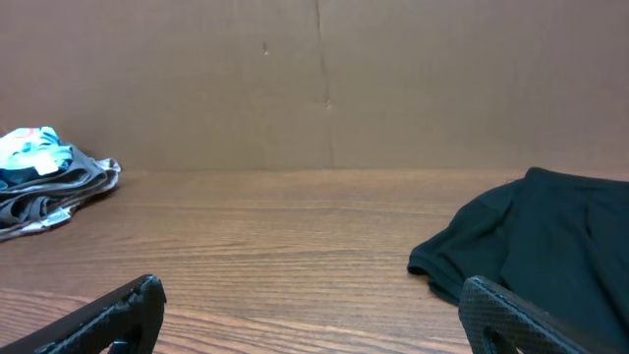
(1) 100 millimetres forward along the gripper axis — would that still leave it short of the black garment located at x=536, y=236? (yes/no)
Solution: Yes.
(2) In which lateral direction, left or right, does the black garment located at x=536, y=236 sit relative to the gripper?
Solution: Right.
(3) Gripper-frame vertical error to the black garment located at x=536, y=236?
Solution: Down by 147 millimetres.
